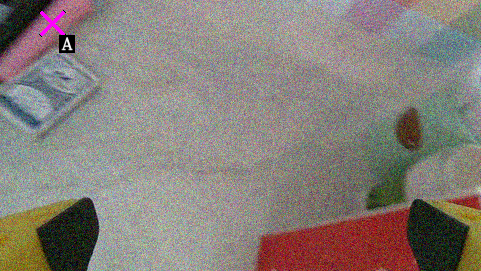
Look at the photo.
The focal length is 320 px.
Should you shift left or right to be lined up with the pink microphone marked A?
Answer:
left
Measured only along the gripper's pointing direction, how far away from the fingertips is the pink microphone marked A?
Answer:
29.4 cm
